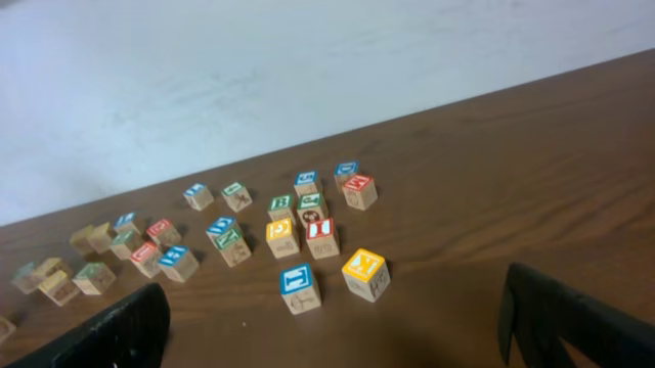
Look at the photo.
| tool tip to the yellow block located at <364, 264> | 0.217 m |
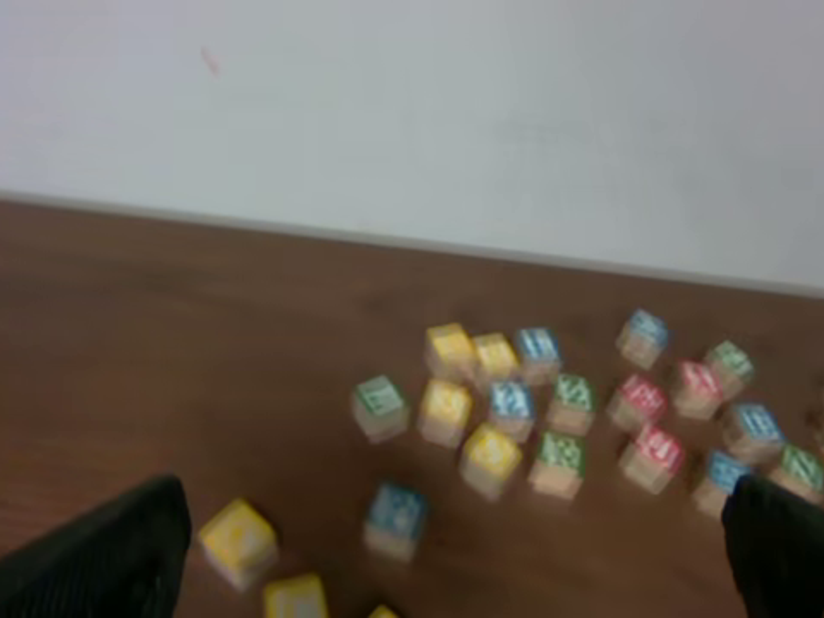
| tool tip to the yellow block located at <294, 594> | 0.260 m |
